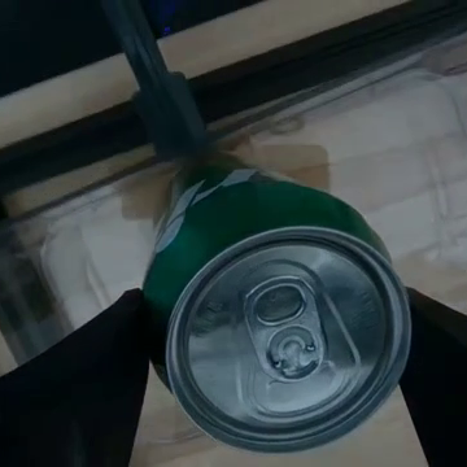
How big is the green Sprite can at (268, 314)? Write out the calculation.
True span: about 5.9 cm
Edge pixels: (148, 271), (404, 364)
Span in pixels = sqrt((404 - 148)^2 + (364 - 271)^2) = 272 px
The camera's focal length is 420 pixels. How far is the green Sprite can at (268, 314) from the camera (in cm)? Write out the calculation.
Distance from the camera = focal length * true span / span in pixels = 420 * 5.9 / 272 = 9.1 cm
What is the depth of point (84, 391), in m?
0.064
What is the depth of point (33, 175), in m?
0.189
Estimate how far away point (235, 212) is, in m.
0.091
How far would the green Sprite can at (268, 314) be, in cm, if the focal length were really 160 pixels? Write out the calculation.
Distance from the camera = focal length * true span / span in pixels = 160 * 5.9 / 272 = 3.5 cm
